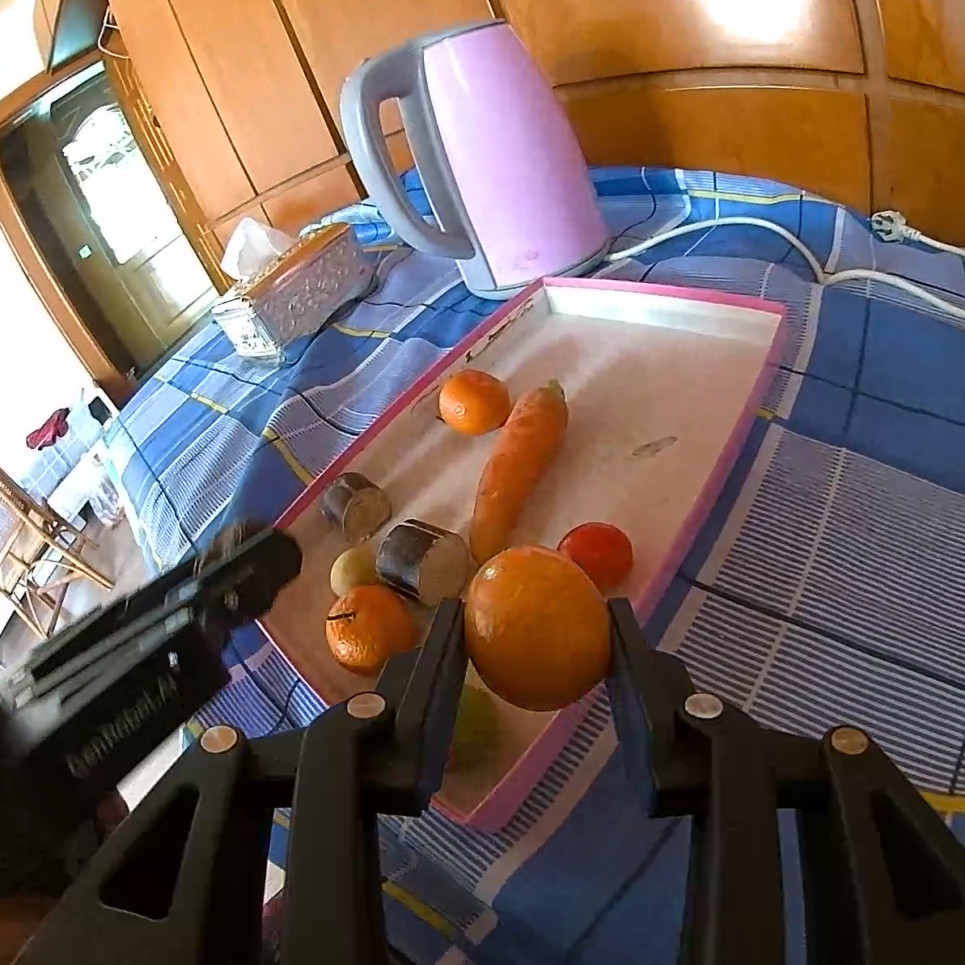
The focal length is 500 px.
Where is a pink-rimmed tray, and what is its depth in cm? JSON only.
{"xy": [662, 371], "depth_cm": 28.1}
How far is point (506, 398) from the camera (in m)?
0.280
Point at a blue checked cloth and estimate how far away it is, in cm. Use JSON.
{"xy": [941, 550], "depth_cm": 16.4}
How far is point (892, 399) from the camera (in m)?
0.226
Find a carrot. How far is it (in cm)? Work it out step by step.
Position in the image: (532, 433)
Edge pixels: (489, 457), (536, 483)
Apparent size = √((536 - 489)² + (483 - 457)²) = 54 px
Actual size ≈ 2.5 cm
Distance from the camera = focal length · actual size / apparent size = 500 · 2.5 / 54 = 23.1 cm
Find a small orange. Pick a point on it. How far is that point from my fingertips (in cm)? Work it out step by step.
Where the fingertips would meet: pixel (535, 615), depth ≈ 12.9 cm
Small orange: pixel (473, 397), depth ≈ 26.9 cm
Forward = object depth - fingertip depth = 26.9 - 12.9 = 14.0 cm
Right of the fingertips ≈ -3.3 cm
Down from the fingertips ≈ -8.0 cm
Total distance = √(forward² + right² + down²) = √(14.0² + (-3.3)² + (-8.0)²) = 16.5 cm
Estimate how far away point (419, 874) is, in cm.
13.9
